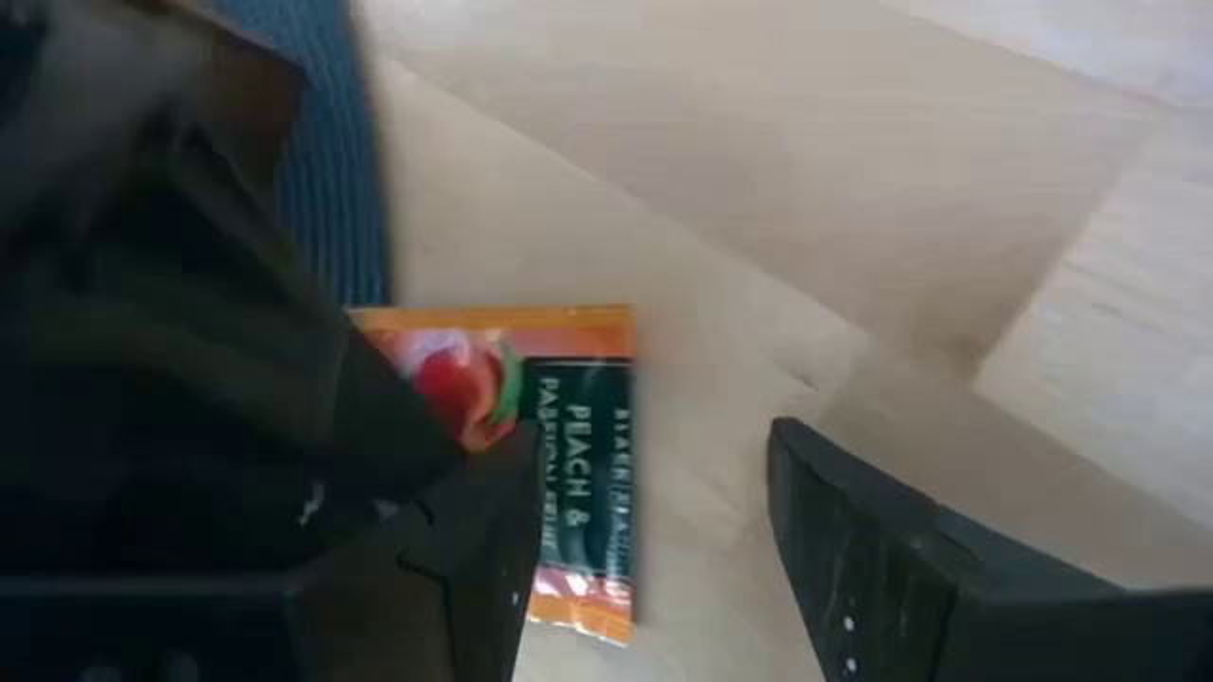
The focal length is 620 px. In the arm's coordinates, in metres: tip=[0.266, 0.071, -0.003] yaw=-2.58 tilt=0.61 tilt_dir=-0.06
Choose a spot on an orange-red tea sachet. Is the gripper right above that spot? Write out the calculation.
Orange-red tea sachet: pixel (571, 476)
Where the gripper would land: (678, 439)
Error right in the picture ≈ -0.021 m
Error up in the picture ≈ -0.009 m
Picture right, in the arm's axes = (cos(yaw), sin(yaw)) = (cos(-2.58), sin(-2.58)) = (-0.846, -0.533)
Picture up, in the arm's axes = (-sin(yaw), cos(yaw)) = (0.533, -0.846)
Move = error right × picture right + error up × picture up = -0.021 × (-0.846, -0.533) + (-0.009) × (0.533, -0.846) = (0.013, 0.019) m
Target = tip + move = (0.266, 0.071) + (0.013, 0.019) = (0.279, 0.090) m
Distance to move = √(0.013² + 0.019²) = 0.023 m
Lined up (within 0.02 m)? 0.023 ≥ 0.02, so no
